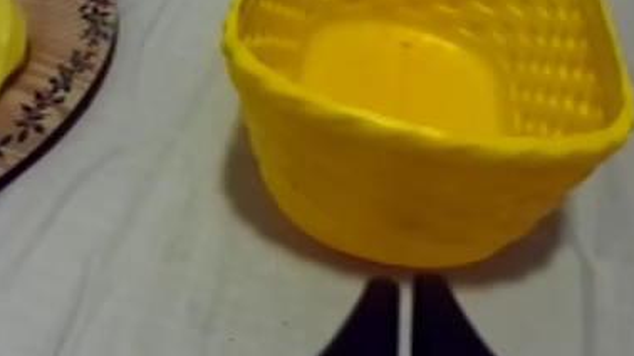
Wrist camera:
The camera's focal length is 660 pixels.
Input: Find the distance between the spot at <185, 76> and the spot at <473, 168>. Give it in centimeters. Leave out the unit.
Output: 20.7
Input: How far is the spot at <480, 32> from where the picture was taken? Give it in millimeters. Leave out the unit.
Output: 417
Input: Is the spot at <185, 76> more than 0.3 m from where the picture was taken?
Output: yes
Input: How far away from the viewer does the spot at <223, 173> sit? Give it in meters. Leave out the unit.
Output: 0.334
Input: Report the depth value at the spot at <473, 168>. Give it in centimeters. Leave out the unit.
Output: 23.2
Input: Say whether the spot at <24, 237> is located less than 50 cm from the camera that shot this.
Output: yes
